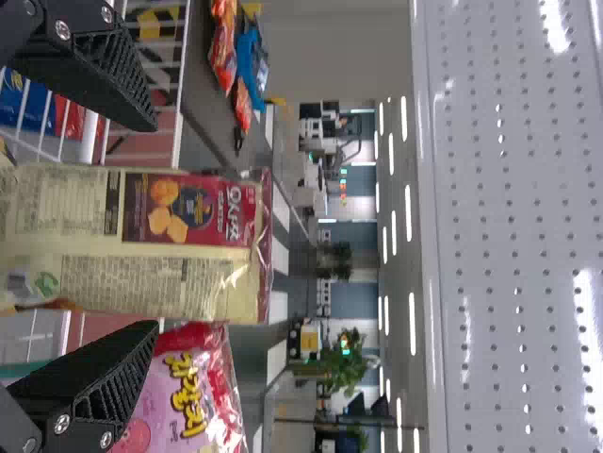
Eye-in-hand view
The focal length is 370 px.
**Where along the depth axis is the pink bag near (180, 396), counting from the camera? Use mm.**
Maybe 286 millimetres.

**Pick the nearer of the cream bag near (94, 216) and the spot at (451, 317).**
The cream bag near (94, 216).

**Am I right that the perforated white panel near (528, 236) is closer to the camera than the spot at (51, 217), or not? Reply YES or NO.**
NO

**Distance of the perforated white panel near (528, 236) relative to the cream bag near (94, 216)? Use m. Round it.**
Roughly 0.36 metres.

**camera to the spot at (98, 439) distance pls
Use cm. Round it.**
Close to 10 centimetres.

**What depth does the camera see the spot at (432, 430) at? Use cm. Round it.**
Close to 31 centimetres.

